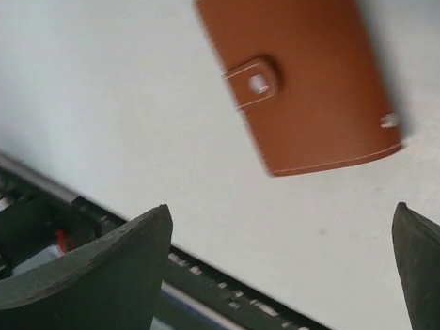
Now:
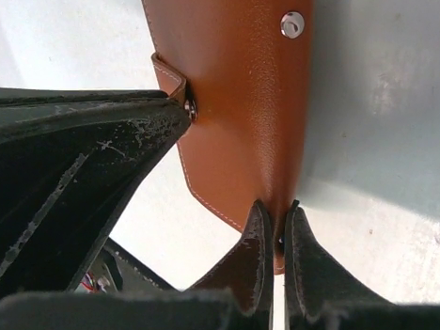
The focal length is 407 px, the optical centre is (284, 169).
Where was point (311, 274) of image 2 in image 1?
on the gripper
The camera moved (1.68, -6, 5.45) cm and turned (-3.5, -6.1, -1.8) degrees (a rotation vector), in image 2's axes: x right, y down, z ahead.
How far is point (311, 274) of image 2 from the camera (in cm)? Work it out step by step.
Match in image 1: it moves with the camera, so can't triangulate
Depth by eye: about 8.5 cm
